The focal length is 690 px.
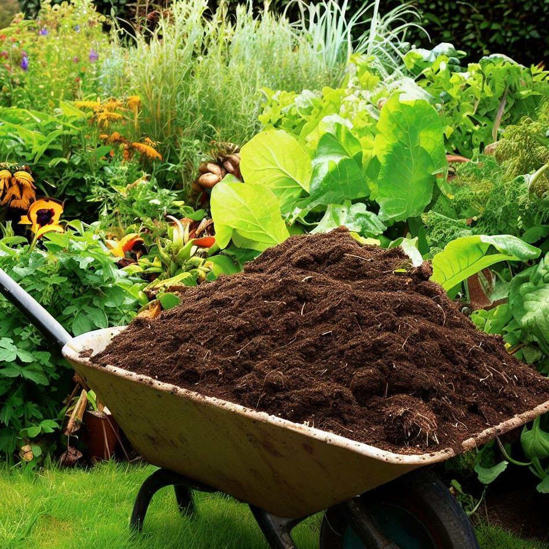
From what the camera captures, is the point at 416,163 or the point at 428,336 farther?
the point at 416,163

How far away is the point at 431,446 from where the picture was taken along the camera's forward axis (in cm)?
126

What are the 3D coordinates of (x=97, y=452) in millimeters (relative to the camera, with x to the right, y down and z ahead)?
(-662, 666, 2570)

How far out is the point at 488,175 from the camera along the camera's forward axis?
2.24 m

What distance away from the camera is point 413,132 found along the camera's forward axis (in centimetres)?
219

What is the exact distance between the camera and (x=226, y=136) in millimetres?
3984

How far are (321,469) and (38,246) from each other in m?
2.38

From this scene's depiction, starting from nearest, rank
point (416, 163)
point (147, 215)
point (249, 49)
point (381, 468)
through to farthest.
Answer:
1. point (381, 468)
2. point (416, 163)
3. point (147, 215)
4. point (249, 49)

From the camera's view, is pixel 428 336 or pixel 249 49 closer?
pixel 428 336

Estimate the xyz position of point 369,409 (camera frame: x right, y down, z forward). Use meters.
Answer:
(0.19, 0.27, 1.37)

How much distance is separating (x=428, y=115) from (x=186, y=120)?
2.06m

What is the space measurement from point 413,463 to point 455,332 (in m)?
0.51

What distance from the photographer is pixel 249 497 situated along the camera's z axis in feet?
5.31

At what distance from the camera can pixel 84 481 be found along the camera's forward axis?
2.33 meters

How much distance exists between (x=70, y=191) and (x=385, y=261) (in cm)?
214

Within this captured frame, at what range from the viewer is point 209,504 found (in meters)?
2.23

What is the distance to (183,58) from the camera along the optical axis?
4.09 m

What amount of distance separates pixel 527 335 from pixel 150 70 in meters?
2.79

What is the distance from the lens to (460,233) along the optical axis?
2.14 m

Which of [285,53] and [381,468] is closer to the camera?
[381,468]

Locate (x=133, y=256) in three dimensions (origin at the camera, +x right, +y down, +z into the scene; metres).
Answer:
(-0.66, -0.08, 3.20)

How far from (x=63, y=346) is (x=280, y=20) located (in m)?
4.09

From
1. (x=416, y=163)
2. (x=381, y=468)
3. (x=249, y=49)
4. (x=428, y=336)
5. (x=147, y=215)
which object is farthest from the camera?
(x=249, y=49)
